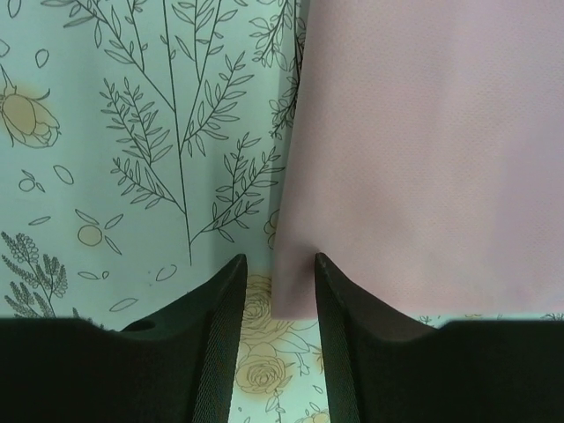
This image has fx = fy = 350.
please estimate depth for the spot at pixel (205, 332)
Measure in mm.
75 mm
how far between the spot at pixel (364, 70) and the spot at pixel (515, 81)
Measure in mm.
66 mm
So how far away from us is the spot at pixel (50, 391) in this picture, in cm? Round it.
3 cm
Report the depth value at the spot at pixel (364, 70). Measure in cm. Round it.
13 cm
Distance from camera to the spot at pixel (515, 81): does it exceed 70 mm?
Yes
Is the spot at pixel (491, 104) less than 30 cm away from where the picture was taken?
Yes
